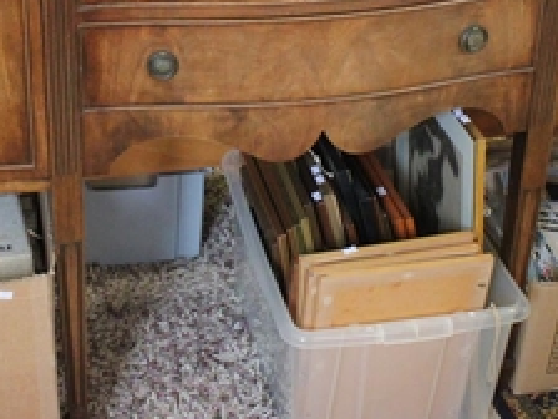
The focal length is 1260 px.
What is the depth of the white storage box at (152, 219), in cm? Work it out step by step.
Edges: (84, 218), (203, 218)
Real size ~ 21.8 cm
Size in pixels = 203 - 84 = 119 px
Distance from the camera = focal length * real size / size in pixels = 1260 * 21.8 / 119 = 230.8 cm
